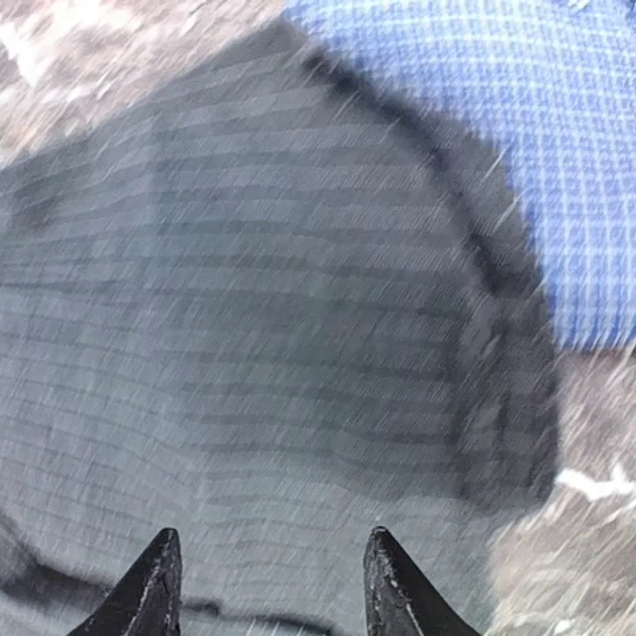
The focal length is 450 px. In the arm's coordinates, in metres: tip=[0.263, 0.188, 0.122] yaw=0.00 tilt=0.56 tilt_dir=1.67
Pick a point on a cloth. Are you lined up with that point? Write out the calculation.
Cloth: pixel (584, 89)
Spot straight below the gripper: (289, 457)
Gap right in the image ≈ 0.184 m
Gap up in the image ≈ 0.201 m
Image right, in the arm's axes = (cos(yaw), sin(yaw)) = (cos(0.00), sin(0.00)) = (1.000, 0.000)
Image up, in the arm's axes = (-sin(yaw), cos(yaw)) = (0.000, 1.000)
Move = gap right × image right + gap up × image up = 0.184 × (1.000, 0.000) + 0.201 × (0.000, 1.000) = (0.184, 0.201) m
New position = tip + move = (0.263, 0.188) + (0.184, 0.201) = (0.447, 0.389) m
Distance to move = √(0.184² + 0.201²) = 0.273 m
Lined up (within 0.02 m)? 0.273 ≥ 0.02, so no
